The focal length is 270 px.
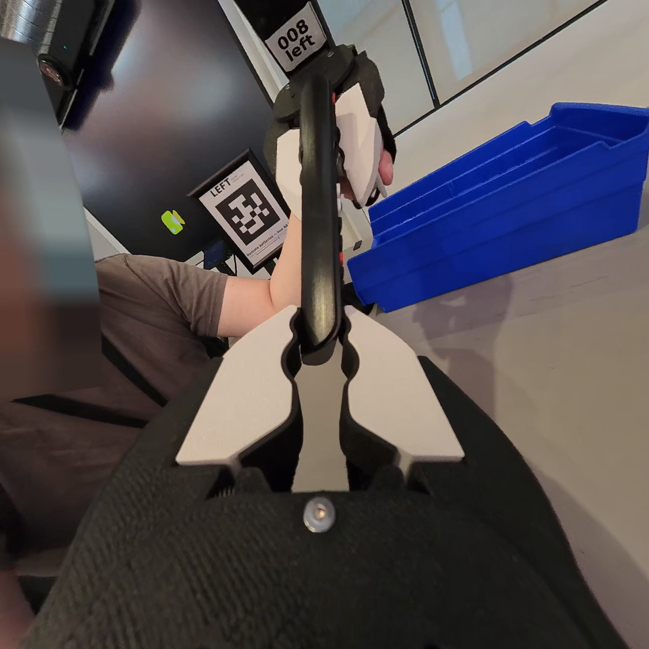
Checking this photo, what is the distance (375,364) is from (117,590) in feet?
0.246

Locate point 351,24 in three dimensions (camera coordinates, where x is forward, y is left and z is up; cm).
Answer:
(204.7, -19.9, 225.8)

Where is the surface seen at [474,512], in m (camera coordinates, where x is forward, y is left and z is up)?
(0.054, -0.030, -0.037)

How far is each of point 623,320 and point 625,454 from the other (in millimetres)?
112

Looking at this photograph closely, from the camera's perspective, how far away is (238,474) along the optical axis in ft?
0.204

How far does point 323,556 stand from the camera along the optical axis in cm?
4.5

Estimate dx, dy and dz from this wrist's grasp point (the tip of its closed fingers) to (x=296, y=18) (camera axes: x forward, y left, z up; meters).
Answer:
(0.046, 0.019, 0.209)

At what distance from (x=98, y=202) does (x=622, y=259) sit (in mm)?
2514

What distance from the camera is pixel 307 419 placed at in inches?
12.50

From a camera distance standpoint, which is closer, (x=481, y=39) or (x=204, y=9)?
(x=204, y=9)

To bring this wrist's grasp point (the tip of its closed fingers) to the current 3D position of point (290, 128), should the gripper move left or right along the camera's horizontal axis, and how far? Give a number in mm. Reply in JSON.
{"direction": "left", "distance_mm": 26}

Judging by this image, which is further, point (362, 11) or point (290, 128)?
point (362, 11)

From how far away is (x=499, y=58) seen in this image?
1941mm

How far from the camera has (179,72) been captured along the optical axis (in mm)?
1219

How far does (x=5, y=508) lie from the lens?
27.7cm

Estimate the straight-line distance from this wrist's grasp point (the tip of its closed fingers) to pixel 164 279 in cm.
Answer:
38.2

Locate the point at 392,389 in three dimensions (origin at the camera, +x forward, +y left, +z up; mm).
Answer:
(82, -21, -20)

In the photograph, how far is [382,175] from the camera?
214 mm

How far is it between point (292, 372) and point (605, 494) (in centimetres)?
18.5

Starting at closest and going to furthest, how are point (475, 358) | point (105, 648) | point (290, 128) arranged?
point (105, 648), point (290, 128), point (475, 358)

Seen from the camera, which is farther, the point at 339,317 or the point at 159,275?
the point at 159,275

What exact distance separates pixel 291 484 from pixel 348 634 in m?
0.250

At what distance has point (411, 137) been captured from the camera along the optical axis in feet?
7.599

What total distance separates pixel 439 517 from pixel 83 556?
6.4cm

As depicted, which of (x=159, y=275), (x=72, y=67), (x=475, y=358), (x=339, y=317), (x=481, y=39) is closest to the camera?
(x=339, y=317)

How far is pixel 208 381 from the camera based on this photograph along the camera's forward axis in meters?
0.085

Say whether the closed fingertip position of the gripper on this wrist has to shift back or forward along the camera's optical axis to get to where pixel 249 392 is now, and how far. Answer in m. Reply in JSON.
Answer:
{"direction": "back", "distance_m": 0.064}
